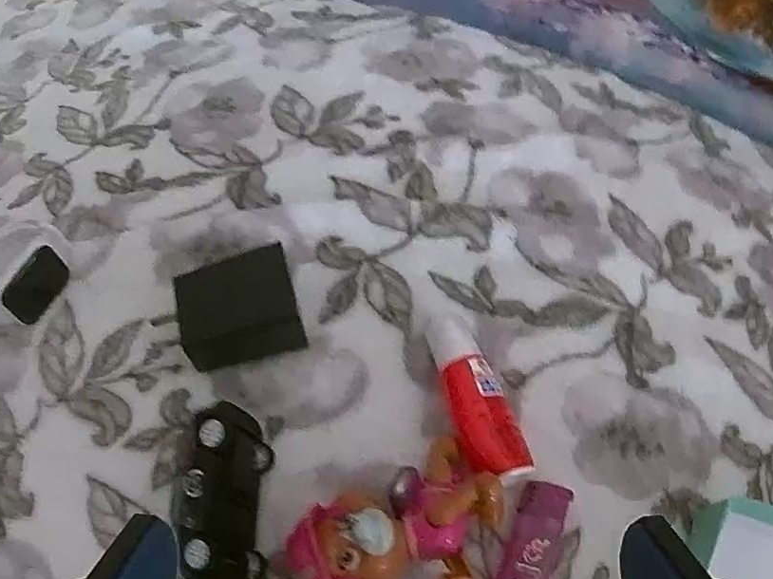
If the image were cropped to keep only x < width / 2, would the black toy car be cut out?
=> no
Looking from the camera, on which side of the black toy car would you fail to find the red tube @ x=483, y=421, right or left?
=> left
